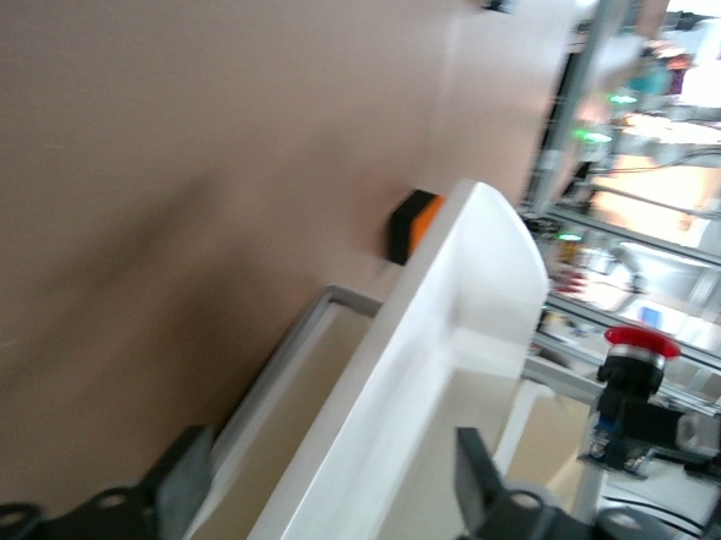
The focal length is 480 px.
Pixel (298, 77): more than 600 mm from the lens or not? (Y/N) N
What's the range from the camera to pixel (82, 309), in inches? 9.9
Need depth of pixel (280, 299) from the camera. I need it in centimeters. 42.4
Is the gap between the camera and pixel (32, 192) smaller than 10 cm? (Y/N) N
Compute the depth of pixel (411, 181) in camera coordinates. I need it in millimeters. 597
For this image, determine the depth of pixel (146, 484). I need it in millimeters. 117
